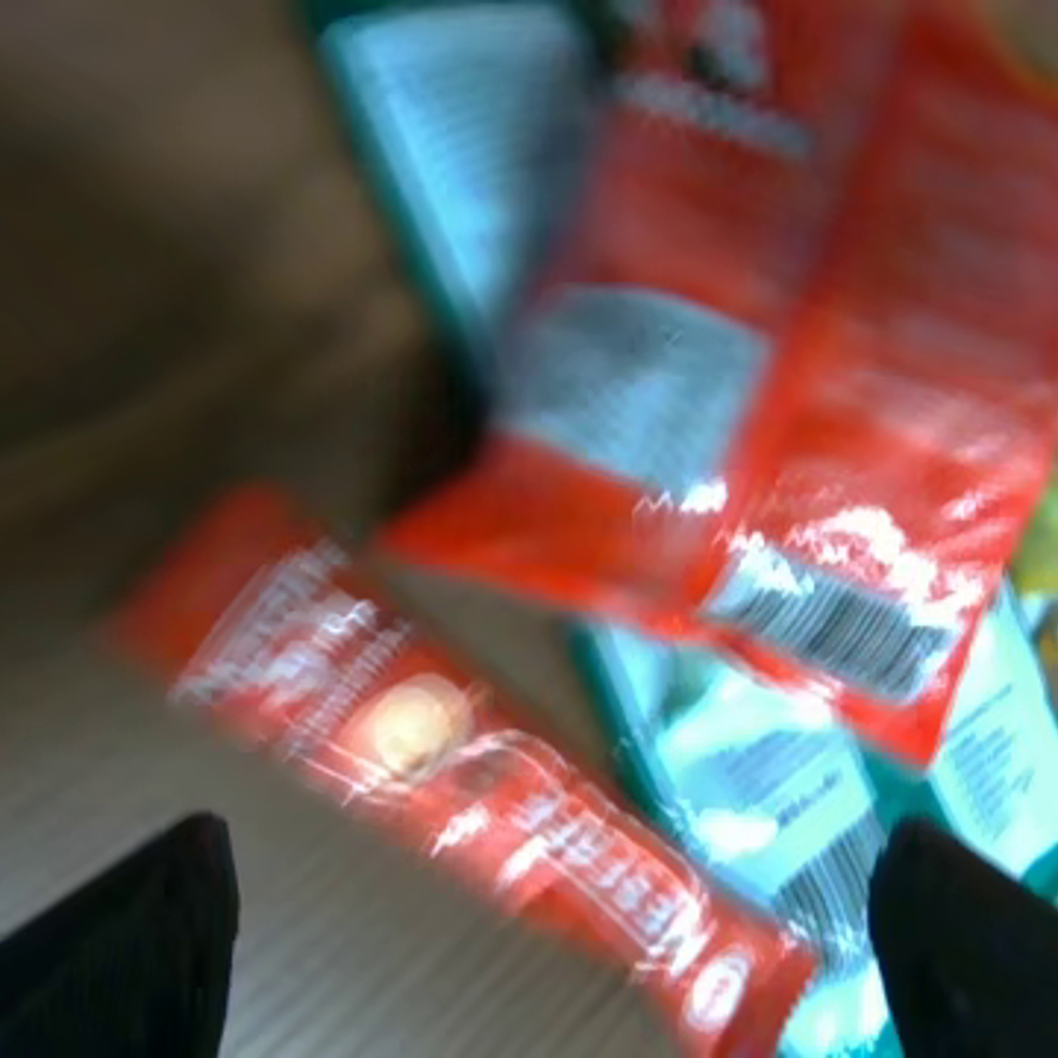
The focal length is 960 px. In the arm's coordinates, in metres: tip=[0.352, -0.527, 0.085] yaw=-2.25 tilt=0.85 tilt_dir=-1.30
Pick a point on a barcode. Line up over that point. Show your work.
Barcode: at (830, 621)
Where the gripper would land: (272, 804)
Offset right in the picture ≈ 0.075 m
Offset up in the picture ≈ 0.031 m
Picture right, in the arm's axes = (cos(yaw), sin(yaw)) = (cos(-2.25), sin(-2.25)) = (-0.628, -0.778)
Picture up, in the arm's axes = (-sin(yaw), cos(yaw)) = (0.778, -0.628)
Move = offset right × picture right + offset up × picture up = 0.075 × (-0.628, -0.778) + 0.031 × (0.778, -0.628) = (-0.023, -0.078) m
Goal = tip + move = (0.352, -0.527) + (-0.023, -0.078) = (0.329, -0.605) m
Length of the move = √((-0.023)² + (-0.078)²) = 0.081 m
Lined up to begin with (within 0.02 m)? 0.081 ≥ 0.02, so no
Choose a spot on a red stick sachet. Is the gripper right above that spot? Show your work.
Red stick sachet: at (454, 780)
Where the gripper would land: (272, 804)
Offset right in the picture ≈ 0.028 m
Offset up in the picture ≈ 0.003 m
Picture right, in the arm's axes = (cos(yaw), sin(yaw)) = (cos(-2.25), sin(-2.25)) = (-0.628, -0.778)
Picture up, in the arm's axes = (-sin(yaw), cos(yaw)) = (0.778, -0.628)
Move = offset right × picture right + offset up × picture up = 0.028 × (-0.628, -0.778) + 0.003 × (0.778, -0.628) = (-0.015, -0.024) m
Goal = tip + move = (0.352, -0.527) + (-0.015, -0.024) = (0.337, -0.551) m
Length of the move = √((-0.015)² + (-0.024)²) = 0.028 m
Lined up (within 0.02 m)? 0.028 ≥ 0.02, so no
